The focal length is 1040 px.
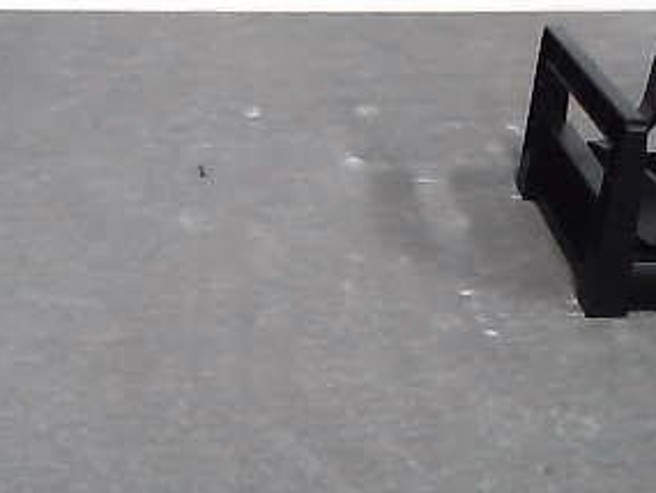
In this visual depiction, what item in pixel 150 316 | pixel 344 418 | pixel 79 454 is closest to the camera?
pixel 79 454

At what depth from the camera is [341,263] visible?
0.441m

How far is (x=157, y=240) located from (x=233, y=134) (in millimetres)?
128

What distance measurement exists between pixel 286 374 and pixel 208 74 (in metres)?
0.319

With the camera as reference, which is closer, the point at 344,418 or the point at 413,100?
the point at 344,418

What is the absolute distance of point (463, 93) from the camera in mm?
632

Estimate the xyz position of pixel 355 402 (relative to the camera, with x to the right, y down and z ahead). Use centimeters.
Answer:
(1.0, 5.3, 35.5)

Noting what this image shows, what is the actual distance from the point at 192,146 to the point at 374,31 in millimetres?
232

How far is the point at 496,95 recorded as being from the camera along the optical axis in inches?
24.80

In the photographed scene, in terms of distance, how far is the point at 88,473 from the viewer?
31.4cm

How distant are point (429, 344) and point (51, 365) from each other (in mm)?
138

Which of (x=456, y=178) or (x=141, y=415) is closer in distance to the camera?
(x=141, y=415)

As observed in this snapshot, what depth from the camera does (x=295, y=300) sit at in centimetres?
41.3

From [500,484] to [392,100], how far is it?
33.4 cm

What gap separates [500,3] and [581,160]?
1.207 ft

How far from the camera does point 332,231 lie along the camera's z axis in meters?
0.469

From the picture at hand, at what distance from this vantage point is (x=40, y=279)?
1.364 feet

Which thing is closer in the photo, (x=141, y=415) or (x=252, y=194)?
(x=141, y=415)

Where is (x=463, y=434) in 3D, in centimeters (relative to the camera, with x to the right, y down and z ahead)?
(4.5, 6.2, 34.3)

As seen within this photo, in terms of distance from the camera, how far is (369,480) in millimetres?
319

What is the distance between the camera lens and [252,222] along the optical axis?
47.2cm

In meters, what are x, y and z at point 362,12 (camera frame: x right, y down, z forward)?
(0.024, -0.166, 0.768)

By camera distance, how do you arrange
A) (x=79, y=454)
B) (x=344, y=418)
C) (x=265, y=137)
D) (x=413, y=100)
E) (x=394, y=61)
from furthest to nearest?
(x=394, y=61), (x=413, y=100), (x=265, y=137), (x=344, y=418), (x=79, y=454)
